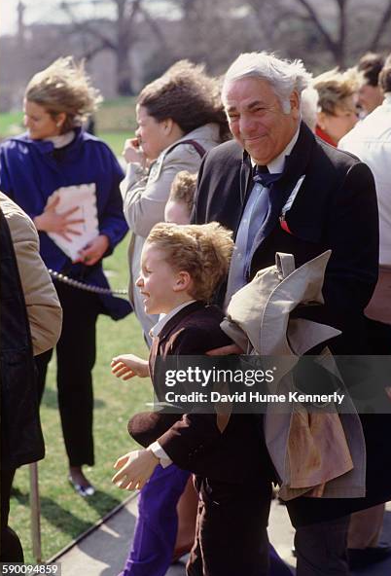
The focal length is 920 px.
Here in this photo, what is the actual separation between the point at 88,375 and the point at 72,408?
7.2 inches

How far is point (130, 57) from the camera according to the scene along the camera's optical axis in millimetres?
26902

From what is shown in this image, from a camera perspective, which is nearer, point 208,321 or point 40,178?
point 208,321

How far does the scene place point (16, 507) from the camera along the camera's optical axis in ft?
13.9

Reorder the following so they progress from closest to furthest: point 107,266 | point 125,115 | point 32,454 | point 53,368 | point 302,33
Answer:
point 32,454 < point 53,368 < point 107,266 < point 302,33 < point 125,115

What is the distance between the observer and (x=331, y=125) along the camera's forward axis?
185 inches

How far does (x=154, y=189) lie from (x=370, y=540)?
5.35 ft

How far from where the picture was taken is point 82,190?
174 inches

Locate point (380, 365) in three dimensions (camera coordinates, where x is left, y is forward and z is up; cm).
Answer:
(-57, 283, -24)

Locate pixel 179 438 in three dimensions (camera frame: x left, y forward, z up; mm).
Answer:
(41, 2361, -385)

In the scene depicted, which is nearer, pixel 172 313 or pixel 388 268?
pixel 172 313

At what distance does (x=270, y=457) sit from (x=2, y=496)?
0.75 m

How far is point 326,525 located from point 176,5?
936 cm

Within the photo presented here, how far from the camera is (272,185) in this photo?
102 inches

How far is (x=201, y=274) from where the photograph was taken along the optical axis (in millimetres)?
2551

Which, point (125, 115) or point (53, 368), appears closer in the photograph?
point (53, 368)

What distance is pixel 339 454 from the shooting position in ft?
8.29

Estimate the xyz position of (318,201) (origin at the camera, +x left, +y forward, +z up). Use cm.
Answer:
(-34, 252, 24)

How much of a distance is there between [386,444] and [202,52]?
20.8 metres

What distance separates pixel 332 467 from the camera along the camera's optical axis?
253 centimetres

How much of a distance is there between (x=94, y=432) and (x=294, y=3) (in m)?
8.80

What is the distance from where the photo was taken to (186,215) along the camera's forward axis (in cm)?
305

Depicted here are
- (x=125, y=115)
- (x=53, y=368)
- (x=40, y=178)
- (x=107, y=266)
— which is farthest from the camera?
(x=125, y=115)
